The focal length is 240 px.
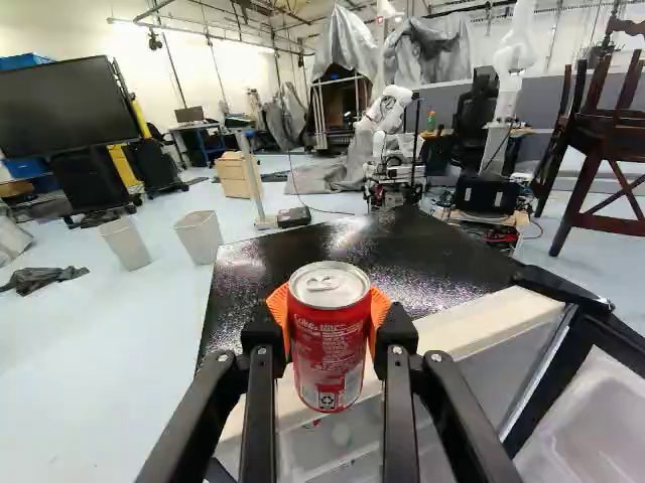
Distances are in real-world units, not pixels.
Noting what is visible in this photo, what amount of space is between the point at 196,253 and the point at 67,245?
83.81 inches

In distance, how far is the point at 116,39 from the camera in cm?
440.2

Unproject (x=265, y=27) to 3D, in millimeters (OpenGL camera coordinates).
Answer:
(-1862, 6270, -6628)

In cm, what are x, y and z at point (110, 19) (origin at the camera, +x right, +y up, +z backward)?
(-405.4, 424.4, -414.5)

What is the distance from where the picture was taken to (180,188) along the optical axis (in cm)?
435.4

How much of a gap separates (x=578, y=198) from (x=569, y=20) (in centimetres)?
722.7

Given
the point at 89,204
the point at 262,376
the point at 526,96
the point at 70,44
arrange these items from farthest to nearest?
the point at 70,44, the point at 89,204, the point at 526,96, the point at 262,376

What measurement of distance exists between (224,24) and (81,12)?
2.97m

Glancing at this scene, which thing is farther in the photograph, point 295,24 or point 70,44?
point 295,24

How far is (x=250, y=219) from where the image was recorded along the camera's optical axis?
9.291ft

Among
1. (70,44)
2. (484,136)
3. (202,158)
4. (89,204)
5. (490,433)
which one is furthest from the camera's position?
(202,158)

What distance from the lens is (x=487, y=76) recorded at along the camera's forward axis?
6.109 feet

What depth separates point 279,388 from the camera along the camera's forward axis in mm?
234

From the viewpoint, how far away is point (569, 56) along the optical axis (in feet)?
17.59

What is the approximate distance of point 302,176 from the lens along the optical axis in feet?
12.77

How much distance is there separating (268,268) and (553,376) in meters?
0.46

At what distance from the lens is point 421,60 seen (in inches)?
127.73

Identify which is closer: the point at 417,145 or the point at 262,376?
the point at 262,376

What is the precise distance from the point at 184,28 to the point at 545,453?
791.3 cm

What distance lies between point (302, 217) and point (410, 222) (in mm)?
2069

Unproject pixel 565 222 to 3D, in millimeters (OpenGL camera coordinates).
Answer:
(1510, 183, -1527)

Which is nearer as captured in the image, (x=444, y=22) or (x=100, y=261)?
(x=100, y=261)

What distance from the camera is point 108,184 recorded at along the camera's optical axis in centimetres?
318.0
